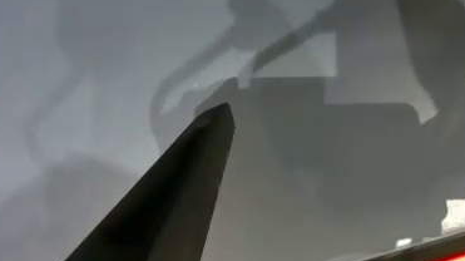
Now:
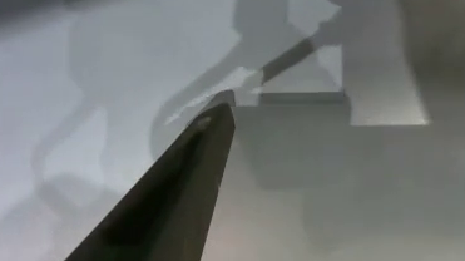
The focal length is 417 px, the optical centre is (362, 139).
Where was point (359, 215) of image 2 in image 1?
[347, 188]
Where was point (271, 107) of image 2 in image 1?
[265, 89]
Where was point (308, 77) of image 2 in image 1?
[301, 60]
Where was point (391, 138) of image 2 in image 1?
[377, 117]
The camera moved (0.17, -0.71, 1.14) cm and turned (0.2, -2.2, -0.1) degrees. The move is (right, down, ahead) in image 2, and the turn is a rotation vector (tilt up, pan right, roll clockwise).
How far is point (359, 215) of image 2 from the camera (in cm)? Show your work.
In image 1: (347, 188)
Lens distortion: small
Corrected for the turn = (347, 188) rotated by (-0.2, 2.2, 0.1) degrees = (363, 189)
Disparity in y = 189 − 215 = -26 px
Pixels from centre = 189 − 139 = 50 px
Depth = (focal length × move down − pixels from centre × move ahead) / disparity = (417 × (-0.71) − 50 × 1.14) / (-26) = (-296.07 − 57) / (-26) = -353.07 / (-26) = 13.6 cm
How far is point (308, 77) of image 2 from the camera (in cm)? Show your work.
In image 1: (301, 60)
Lens distortion: small
Corrected for the turn = (301, 60) rotated by (-0.2, 2.2, 0.1) degrees = (317, 62)
Disparity in y = 62 − 77 = -15 px
Pixels from centre = 62 − 139 = -77 px
Depth = (focal length × move down − pixels from centre × move ahead) / disparity = (417 × (-0.71) − (-77) × 1.14) / (-15) = (-296.07 − (-87.78)) / (-15) = -208.29 / (-15) = 13.9 cm
